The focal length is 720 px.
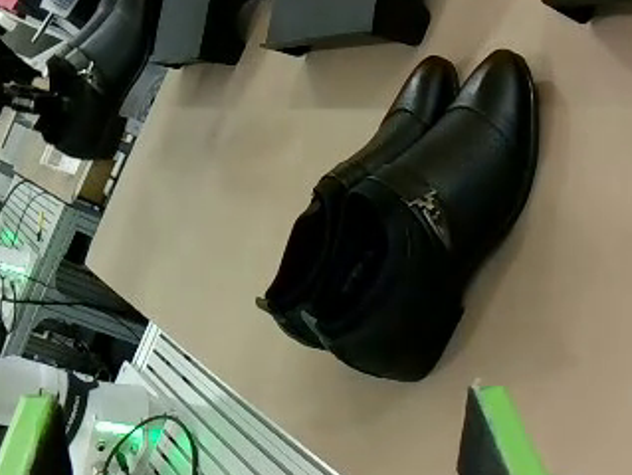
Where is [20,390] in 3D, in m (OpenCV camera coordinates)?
(-0.433, 0.232, 0.990)

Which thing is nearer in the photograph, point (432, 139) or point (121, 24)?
point (432, 139)

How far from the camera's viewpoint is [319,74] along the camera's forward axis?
830 millimetres

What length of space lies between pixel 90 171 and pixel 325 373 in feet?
5.256

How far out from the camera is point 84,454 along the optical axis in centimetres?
105.2

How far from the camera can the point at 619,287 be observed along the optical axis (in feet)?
1.417

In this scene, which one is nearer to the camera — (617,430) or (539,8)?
(617,430)

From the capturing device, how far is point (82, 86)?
2.987ft

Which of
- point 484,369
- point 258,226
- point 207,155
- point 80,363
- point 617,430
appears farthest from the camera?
point 80,363

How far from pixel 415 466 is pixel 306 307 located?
142mm

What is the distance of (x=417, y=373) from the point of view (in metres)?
0.528

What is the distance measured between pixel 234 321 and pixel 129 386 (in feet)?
1.479

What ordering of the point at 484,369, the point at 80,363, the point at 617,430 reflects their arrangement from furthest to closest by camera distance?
the point at 80,363 → the point at 484,369 → the point at 617,430

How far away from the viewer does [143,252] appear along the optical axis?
1.041 m

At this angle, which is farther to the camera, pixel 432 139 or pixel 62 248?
pixel 62 248

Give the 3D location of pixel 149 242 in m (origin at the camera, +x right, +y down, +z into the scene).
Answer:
(-0.244, 0.008, 1.040)

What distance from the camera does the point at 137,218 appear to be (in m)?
1.109

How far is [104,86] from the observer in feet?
3.021

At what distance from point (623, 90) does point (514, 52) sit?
3.82 inches

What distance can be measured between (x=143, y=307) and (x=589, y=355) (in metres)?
0.676

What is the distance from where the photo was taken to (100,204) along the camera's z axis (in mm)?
2148

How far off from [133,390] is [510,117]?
32.36 inches

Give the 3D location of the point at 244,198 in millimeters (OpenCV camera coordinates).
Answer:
(-85, -46, 862)
